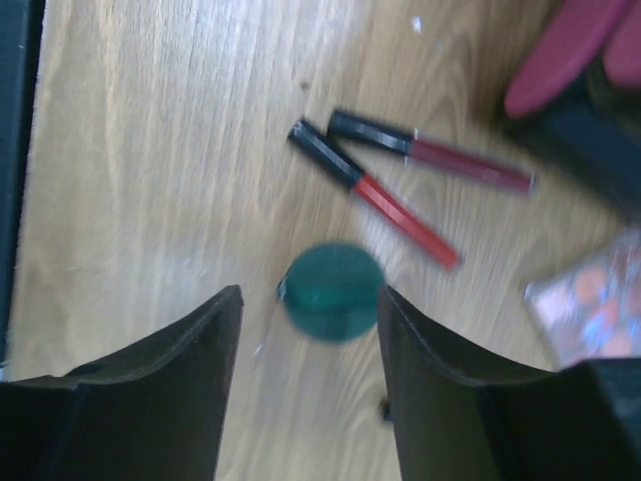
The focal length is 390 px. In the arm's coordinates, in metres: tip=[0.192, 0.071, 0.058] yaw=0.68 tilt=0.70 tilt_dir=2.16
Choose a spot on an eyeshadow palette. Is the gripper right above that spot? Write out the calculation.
Eyeshadow palette: pixel (586, 308)
Going straight down, the gripper lands at: (303, 266)
Gap right in the image ≈ 0.151 m
Gap up in the image ≈ -0.027 m
Image right, in the arm's axes = (cos(yaw), sin(yaw)) = (cos(0.68), sin(0.68)) = (0.778, 0.629)
Image up, in the arm's axes = (-sin(yaw), cos(yaw)) = (-0.629, 0.778)
Move = gap right × image right + gap up × image up = 0.151 × (0.778, 0.629) + (-0.027) × (-0.629, 0.778) = (0.134, 0.074) m
Target = tip + move = (0.192, 0.071) + (0.134, 0.074) = (0.326, 0.145) m
Length of the move = √(0.134² + 0.074²) = 0.153 m
Lined up (within 0.02 m)? 0.153 ≥ 0.02, so no
